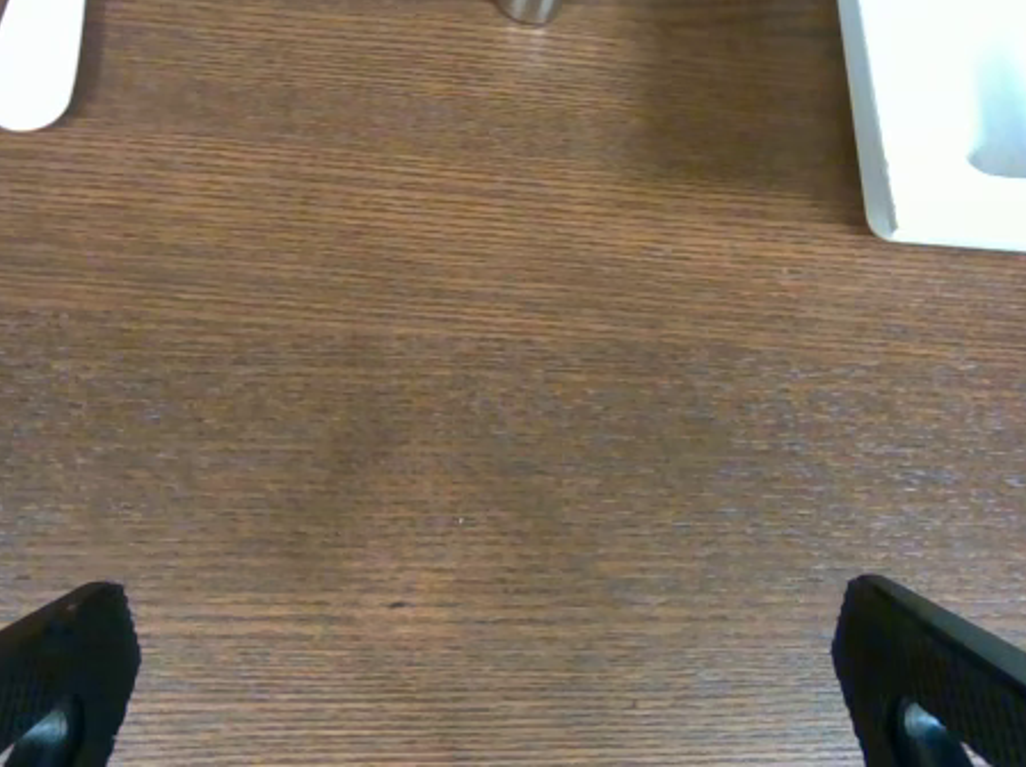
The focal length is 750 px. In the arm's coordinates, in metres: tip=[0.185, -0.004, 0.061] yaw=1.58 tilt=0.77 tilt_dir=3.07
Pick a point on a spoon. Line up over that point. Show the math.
Spoon: pixel (28, 74)
Spot straight below the gripper: (459, 610)
Gap right in the picture ~ -0.115 m
Gap up in the picture ~ 0.131 m
Picture right, in the arm's axes = (cos(yaw), sin(yaw)) = (cos(1.58), sin(1.58)) = (-0.009, 1.000)
Picture up, in the arm's axes = (-sin(yaw), cos(yaw)) = (-1.000, -0.009)
Move = gap right * picture right + gap up * picture up = -0.115 * (-0.009, 1.000) + 0.131 * (-1.000, -0.009) = (-0.130, -0.116) m
New position = tip + move = (0.185, -0.004) + (-0.130, -0.116) = (0.055, -0.120) m
Distance to move = sqrt((-0.130)**2 + (-0.116)**2) = 0.174 m
Lined up already (within 0.02 m)? 0.174 >= 0.02, so no
